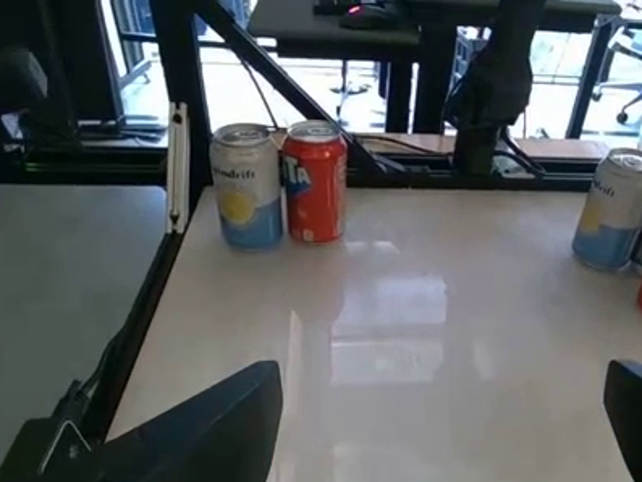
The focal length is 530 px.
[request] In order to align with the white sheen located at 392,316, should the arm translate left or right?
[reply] left
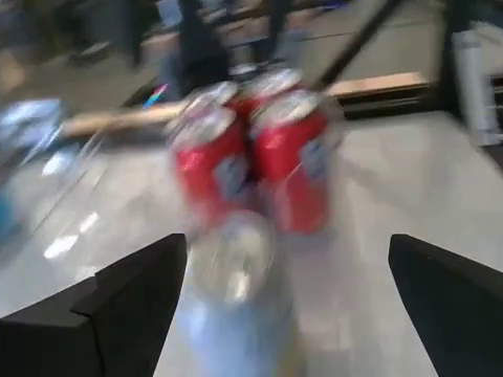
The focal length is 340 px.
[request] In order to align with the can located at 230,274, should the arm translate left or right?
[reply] left
